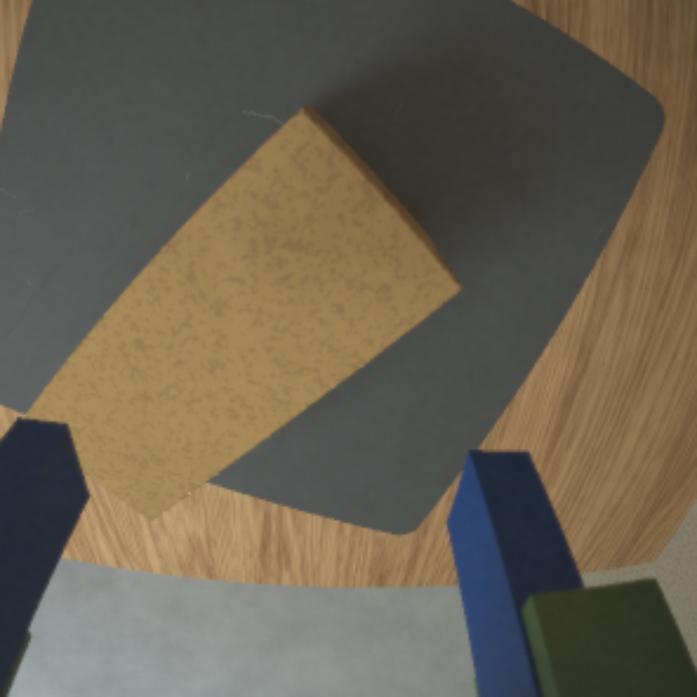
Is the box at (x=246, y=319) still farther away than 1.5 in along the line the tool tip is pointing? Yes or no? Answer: yes
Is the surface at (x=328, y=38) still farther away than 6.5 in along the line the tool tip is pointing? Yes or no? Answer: no
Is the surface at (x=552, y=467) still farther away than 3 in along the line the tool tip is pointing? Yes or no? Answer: yes
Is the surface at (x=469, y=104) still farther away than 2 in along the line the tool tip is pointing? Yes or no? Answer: yes
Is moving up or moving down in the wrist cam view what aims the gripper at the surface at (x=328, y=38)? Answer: up
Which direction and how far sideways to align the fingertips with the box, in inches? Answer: 0.5 in to the left
